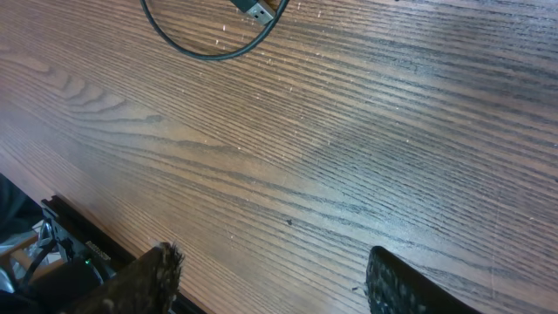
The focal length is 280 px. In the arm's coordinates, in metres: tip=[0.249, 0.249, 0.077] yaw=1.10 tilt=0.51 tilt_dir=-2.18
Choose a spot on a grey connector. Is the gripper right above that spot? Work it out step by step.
Grey connector: pixel (262, 17)
Going straight down, the gripper lands at: (350, 169)
Error right in the picture ≈ -0.058 m
Error up in the picture ≈ 0.084 m
Picture right, in the arm's axes = (cos(yaw), sin(yaw)) = (cos(1.10), sin(1.10)) = (0.454, 0.891)
Picture up, in the arm's axes = (-sin(yaw), cos(yaw)) = (-0.891, 0.454)
Move = error right * picture right + error up * picture up = -0.058 * (0.454, 0.891) + 0.084 * (-0.891, 0.454) = (-0.101, -0.014) m
New position = tip + move = (0.249, 0.249) + (-0.101, -0.014) = (0.148, 0.235) m
Distance to move = sqrt((-0.101)^2 + (-0.014)^2) = 0.102 m
Lined up (within 0.02 m)? 0.102 >= 0.02, so no
